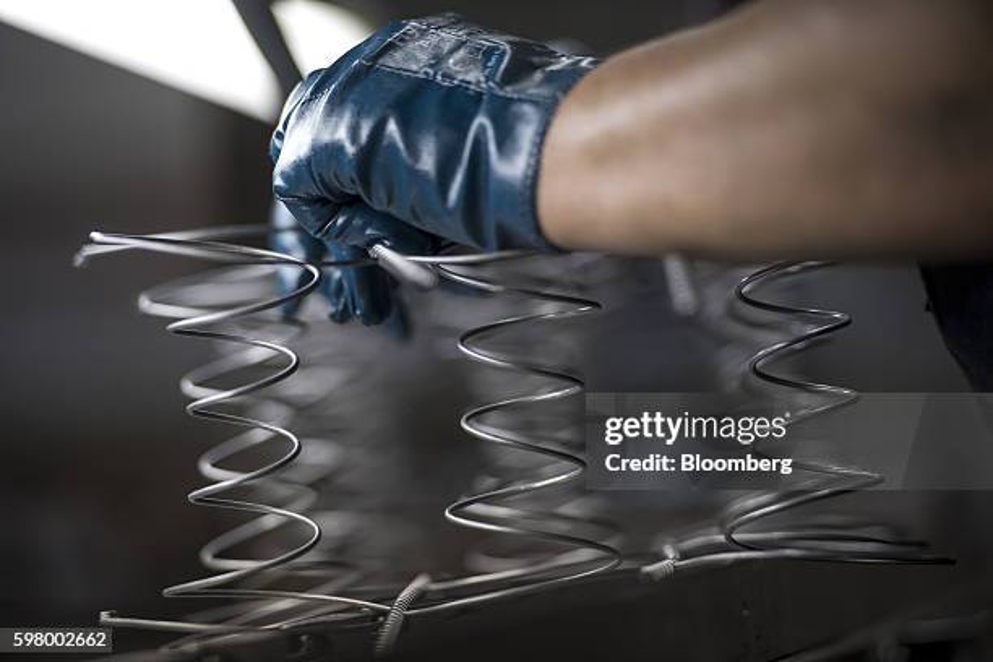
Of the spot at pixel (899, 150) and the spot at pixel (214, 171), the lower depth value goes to the spot at pixel (899, 150).
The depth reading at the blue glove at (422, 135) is 58.6 cm.
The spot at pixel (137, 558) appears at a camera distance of 67.4 cm.
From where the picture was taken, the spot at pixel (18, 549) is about 67.1 cm away.
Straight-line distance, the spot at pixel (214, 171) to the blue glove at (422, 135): 11.2 cm.
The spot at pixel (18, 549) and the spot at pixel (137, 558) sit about 5.1 cm from each other.
